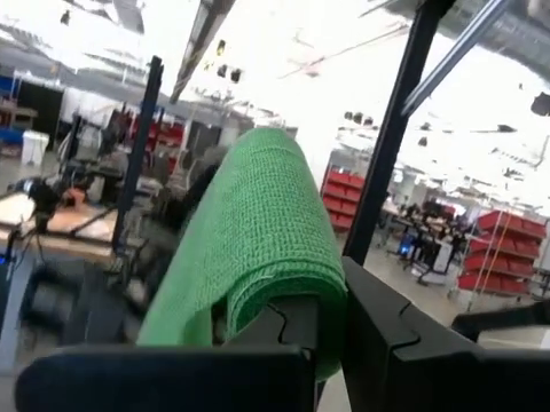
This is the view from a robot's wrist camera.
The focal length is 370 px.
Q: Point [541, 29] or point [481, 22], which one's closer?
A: point [481, 22]
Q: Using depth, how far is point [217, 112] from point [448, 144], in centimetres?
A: 288
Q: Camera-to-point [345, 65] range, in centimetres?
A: 426
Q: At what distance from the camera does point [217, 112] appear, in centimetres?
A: 456
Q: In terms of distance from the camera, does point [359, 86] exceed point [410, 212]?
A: No
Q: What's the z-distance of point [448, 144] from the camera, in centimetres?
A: 450
